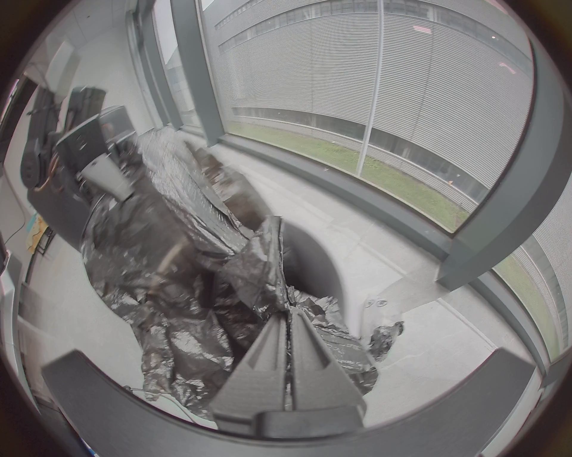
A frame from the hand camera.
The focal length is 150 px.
Quick check: how far is pixel (x=343, y=106) from pixel (x=286, y=141), in inches? Tell me briefly.

Close to 13.1 in.

Is it more than 40 in from the camera to pixel (x=360, y=228)? Return a boolean.

False

Report the point-to-point distance between pixel (x=360, y=228) and pixel (x=366, y=184). (Unit: inches) Tell me briefly.

About 6.8 in.

camera-to-pixel (x=200, y=138) minus camera-to-pixel (x=366, y=184), in inches? Tell me briefly.

27.7 in more distance.

Tell me the distance from the viewpoint to pixel (x=334, y=99). (Unit: inches) Tell me briefly.

It's 15.0 in away.

